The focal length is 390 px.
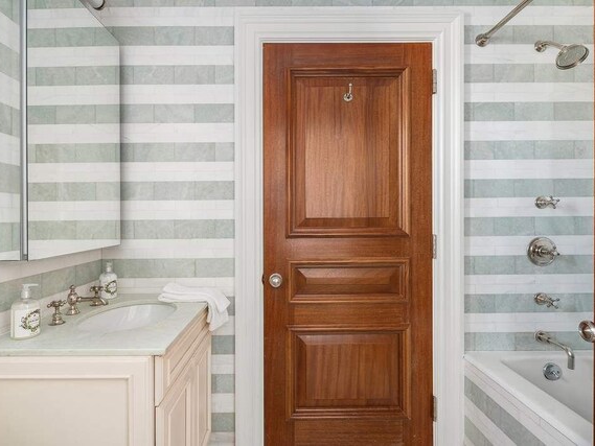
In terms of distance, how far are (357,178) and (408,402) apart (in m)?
1.09

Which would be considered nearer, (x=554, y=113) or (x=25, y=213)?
(x=25, y=213)

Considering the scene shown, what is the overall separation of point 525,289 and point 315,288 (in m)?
1.00

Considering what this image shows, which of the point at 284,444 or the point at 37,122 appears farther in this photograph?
the point at 284,444

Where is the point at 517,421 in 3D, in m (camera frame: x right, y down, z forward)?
(0.81, 0.73, 1.41)

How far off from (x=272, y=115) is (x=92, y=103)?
0.75 meters

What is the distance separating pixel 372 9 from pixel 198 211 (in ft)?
4.07

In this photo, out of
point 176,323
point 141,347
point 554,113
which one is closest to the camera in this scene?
point 141,347

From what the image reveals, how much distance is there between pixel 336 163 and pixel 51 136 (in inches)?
44.5

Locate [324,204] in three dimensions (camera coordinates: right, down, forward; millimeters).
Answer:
(128, -89, 1819)

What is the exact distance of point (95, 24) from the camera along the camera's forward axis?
163cm

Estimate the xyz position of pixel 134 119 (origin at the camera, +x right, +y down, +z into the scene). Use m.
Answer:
(-0.75, -0.48, 1.82)

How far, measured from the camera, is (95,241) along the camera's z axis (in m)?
1.62

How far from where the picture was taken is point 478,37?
177 centimetres

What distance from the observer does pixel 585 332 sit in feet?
3.21

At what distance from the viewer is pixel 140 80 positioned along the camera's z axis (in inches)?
71.4

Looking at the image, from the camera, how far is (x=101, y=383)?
1145 millimetres

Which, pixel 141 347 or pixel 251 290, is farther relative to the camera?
pixel 251 290

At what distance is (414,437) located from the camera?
71.8 inches

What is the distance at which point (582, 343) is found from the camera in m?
1.84

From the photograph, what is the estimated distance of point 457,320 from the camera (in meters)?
1.79

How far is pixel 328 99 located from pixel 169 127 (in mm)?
749

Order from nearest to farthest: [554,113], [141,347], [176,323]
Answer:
[141,347] → [176,323] → [554,113]
